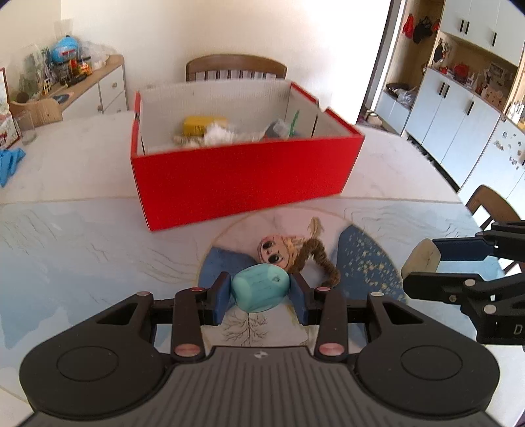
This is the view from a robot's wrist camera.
> The rounded turquoise block seen at (260,287) stays put while the cartoon girl is moved to it. Is that move closer to the camera or farther from the camera?
closer
> So to get the open red box seen at (243,182) to the rounded turquoise block seen at (260,287), are we moving it closer to the camera or farther from the camera?
closer
> In the robot's view, is the rounded turquoise block seen at (260,287) wider than 6 centimetres? Return a boolean.
false
> Looking at the picture, is the cartoon girl down or up from the open red box seen at (243,182)? Just say which.
down
